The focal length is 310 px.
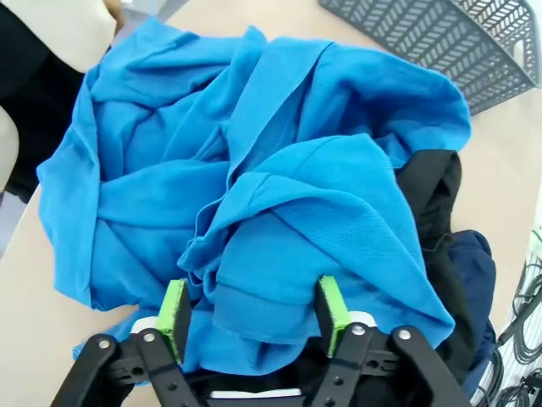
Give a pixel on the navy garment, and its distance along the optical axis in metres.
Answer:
(471, 271), 0.240 metres

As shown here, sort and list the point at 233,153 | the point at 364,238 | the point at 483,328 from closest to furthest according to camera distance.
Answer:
the point at 364,238, the point at 233,153, the point at 483,328

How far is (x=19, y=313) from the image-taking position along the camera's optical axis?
0.758 feet

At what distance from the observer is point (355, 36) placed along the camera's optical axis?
34.2 cm

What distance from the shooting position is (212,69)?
0.26 meters

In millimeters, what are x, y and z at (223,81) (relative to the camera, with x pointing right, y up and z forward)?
(-36, 97, 227)

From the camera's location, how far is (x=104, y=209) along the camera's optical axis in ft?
0.67

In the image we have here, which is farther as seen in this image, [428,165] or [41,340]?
[41,340]

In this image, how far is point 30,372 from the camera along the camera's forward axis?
22.2 cm

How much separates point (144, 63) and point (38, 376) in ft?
1.10

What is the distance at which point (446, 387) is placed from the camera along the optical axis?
68mm

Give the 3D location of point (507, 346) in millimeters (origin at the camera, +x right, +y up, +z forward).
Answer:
(528, -312, 486)

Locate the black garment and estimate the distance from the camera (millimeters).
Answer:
(432, 195), 199 millimeters

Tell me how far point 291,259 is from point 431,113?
15.4 cm

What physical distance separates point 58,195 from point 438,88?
0.29 m

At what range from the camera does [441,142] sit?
0.650 feet

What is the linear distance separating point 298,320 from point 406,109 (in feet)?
0.55

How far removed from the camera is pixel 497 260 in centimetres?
33.7

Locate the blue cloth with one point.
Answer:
[280,170]

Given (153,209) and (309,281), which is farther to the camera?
(153,209)
